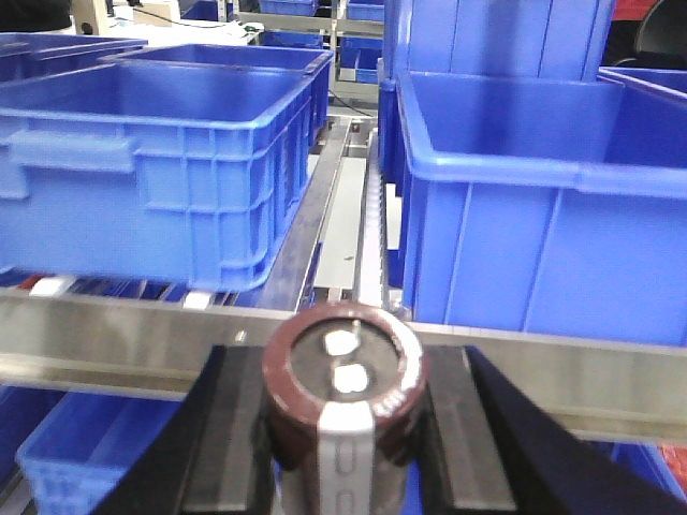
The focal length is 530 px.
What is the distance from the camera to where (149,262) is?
1.608 feet

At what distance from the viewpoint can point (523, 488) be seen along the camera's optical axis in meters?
0.074

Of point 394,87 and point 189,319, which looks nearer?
point 189,319

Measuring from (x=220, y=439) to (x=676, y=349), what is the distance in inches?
18.03

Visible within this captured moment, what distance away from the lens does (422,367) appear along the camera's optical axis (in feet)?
0.301

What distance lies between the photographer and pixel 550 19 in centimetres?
74.3

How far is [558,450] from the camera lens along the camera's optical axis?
0.076 metres

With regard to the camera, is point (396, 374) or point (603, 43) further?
point (603, 43)

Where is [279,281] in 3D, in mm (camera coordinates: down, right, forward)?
(41, -63, 537)

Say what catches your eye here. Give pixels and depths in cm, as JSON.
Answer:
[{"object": "cylindrical capacitor", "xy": [344, 370], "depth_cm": 9.2}]

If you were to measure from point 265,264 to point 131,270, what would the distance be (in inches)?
4.90

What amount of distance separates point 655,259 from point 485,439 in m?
0.388

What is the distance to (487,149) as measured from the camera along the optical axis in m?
0.803

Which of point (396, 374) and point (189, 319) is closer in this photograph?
point (396, 374)

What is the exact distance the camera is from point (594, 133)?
0.777 meters

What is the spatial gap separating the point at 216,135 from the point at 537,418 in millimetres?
387

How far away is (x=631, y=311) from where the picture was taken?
0.433m

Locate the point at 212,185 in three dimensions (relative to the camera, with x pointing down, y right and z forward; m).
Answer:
(-0.048, -0.110, 0.450)
